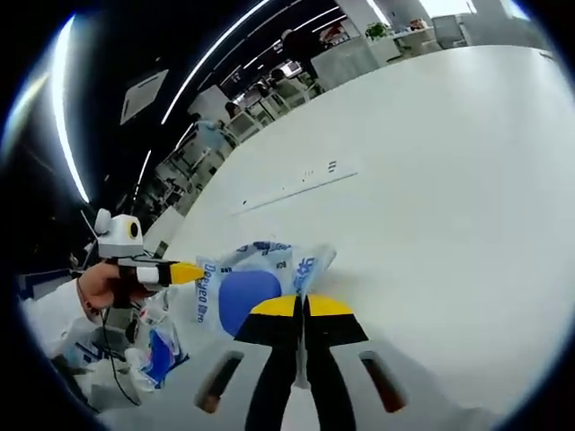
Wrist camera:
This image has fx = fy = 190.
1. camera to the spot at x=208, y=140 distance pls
The camera is 3205 mm from the spot at x=208, y=140.
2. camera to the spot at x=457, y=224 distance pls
The camera is 108 mm from the spot at x=457, y=224.
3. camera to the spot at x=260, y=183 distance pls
The camera is 394 mm from the spot at x=260, y=183.
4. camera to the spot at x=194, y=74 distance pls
The camera is 3050 mm from the spot at x=194, y=74.
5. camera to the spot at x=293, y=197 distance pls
The camera is 279 mm from the spot at x=293, y=197.
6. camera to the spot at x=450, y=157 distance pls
The camera is 145 mm from the spot at x=450, y=157.
